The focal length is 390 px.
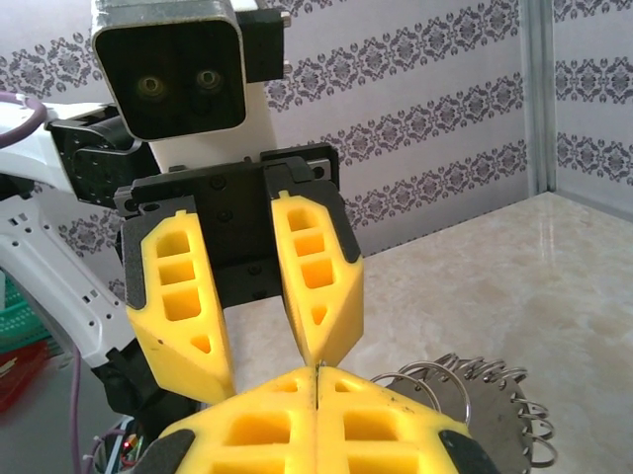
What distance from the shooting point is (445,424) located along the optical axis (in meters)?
0.07

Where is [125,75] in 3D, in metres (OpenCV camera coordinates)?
(-0.058, -0.050, 0.117)

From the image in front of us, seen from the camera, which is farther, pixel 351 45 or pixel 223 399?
pixel 351 45

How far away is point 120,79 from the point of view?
117mm

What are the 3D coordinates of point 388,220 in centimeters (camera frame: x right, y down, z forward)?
(14.9, -4.3, 81.3)

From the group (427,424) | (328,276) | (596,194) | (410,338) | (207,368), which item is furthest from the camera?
(596,194)

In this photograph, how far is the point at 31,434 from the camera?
1.902 ft

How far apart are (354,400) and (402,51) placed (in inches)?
28.77

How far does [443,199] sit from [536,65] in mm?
300

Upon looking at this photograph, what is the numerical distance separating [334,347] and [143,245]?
2.80 inches

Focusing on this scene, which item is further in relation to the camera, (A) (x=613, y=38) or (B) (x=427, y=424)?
(A) (x=613, y=38)

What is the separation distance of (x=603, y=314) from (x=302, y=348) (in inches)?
19.71

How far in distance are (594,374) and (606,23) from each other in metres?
0.54

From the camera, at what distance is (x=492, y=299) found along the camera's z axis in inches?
21.72

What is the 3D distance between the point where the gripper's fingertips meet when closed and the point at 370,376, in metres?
0.42

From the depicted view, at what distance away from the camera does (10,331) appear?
31.01 inches

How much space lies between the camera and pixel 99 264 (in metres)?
0.73

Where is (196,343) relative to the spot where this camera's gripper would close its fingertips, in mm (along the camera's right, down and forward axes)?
(-35, -6, 18)

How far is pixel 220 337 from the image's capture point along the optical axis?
11.1cm

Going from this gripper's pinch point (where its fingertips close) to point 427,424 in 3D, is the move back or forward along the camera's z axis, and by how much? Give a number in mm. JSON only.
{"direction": "back", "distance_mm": 28}

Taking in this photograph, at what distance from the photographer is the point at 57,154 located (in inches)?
10.35

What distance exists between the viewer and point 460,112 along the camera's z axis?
0.75m

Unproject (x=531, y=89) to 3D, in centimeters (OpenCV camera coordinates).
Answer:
(41.6, -29.5, 74.7)

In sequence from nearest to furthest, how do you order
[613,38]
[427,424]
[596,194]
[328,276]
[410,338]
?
[427,424] → [328,276] → [410,338] → [613,38] → [596,194]

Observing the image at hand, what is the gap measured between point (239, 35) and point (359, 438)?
0.12m

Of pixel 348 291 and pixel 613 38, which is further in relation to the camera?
pixel 613 38

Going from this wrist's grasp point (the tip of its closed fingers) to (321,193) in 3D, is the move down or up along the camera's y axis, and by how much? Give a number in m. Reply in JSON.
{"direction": "up", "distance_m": 0.054}
